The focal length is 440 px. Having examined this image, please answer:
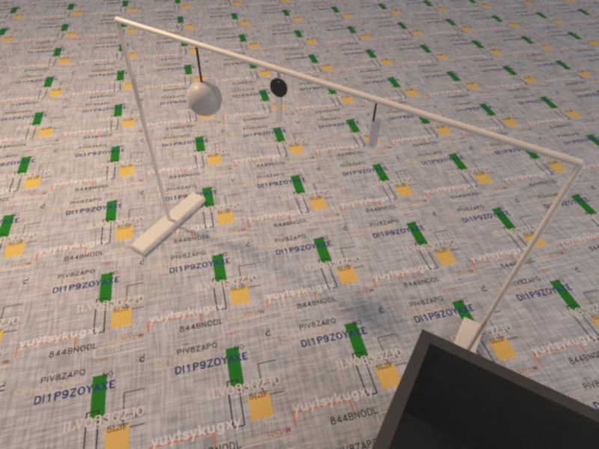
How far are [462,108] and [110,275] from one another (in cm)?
88.7

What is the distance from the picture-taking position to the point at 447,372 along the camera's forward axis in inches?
18.20

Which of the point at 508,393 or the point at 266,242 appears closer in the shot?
the point at 508,393

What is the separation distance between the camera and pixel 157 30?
508 mm

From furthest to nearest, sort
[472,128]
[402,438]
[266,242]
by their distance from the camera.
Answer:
[266,242] > [402,438] > [472,128]

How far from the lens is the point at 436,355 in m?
0.453

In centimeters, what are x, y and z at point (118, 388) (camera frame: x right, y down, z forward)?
(-23.8, 21.5, 57.7)

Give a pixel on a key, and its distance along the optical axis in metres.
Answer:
(278,93), 0.469 metres

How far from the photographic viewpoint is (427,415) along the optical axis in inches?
21.24

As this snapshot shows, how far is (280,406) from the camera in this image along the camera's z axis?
0.566 metres

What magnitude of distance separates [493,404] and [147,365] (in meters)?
0.434

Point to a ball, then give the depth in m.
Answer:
(204, 98), 0.519 m

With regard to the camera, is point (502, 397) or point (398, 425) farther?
point (398, 425)

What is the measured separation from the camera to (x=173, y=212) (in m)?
0.791

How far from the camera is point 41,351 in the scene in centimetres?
61.0

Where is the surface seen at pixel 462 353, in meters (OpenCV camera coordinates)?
(0.163, 0.129, 0.438)

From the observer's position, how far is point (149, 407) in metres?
0.561

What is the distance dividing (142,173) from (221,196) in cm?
17.7

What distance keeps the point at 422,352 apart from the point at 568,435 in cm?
16.0
